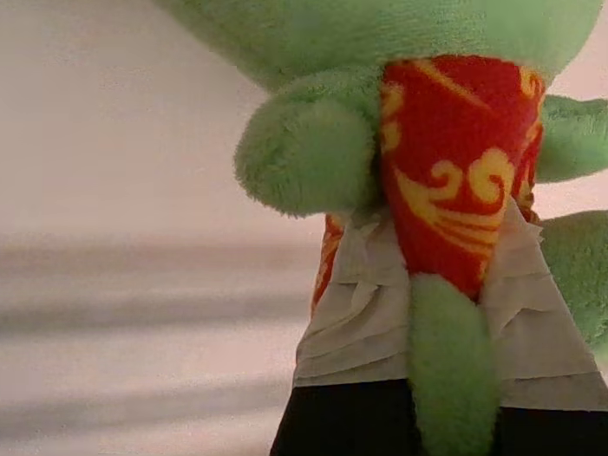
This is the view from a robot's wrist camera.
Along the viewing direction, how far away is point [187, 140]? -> 240 mm
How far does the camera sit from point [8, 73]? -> 224 mm
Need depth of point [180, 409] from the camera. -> 252 mm
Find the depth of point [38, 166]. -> 228 mm
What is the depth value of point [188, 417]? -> 253 mm
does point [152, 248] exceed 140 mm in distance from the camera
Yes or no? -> yes
